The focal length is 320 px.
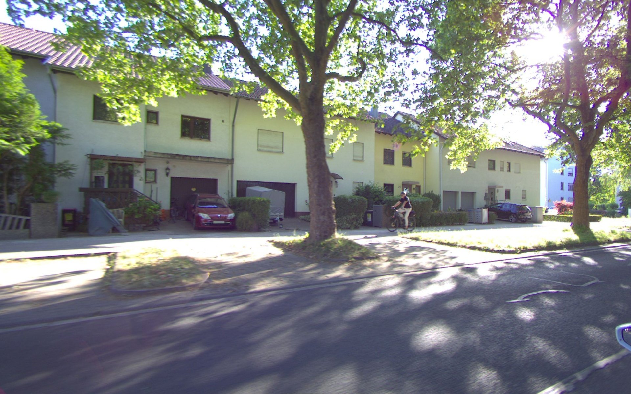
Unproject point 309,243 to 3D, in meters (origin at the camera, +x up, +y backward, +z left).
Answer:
(-1.11, -8.45, 0.23)

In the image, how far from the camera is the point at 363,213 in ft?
64.0

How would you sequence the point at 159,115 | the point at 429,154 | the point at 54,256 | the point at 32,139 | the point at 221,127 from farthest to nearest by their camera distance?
the point at 429,154 → the point at 221,127 → the point at 159,115 → the point at 32,139 → the point at 54,256

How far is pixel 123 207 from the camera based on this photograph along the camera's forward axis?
531 inches

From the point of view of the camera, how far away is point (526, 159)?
116ft

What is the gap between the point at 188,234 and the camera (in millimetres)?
11898

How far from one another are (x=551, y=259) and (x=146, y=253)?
1011 cm

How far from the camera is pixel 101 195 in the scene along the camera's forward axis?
13361mm

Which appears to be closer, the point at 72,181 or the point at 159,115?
the point at 72,181

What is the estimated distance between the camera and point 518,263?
25.5ft

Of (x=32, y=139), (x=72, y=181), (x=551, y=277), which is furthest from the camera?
(x=72, y=181)

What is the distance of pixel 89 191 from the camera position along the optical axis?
13.2m

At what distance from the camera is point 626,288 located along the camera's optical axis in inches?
229

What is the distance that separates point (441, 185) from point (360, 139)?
9230mm

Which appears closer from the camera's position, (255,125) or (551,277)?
(551,277)

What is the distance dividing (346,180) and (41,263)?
18337mm

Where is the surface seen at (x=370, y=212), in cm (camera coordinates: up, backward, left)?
(-76, -1896, -308)

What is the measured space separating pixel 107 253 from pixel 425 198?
55.2 ft

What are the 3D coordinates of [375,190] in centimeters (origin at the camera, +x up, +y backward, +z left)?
(58, -2111, -376)

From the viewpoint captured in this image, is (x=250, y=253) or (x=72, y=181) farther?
(x=72, y=181)

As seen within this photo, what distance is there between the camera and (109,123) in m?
14.4

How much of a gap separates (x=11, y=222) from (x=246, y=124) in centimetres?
1165

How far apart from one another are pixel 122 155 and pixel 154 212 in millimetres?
2701
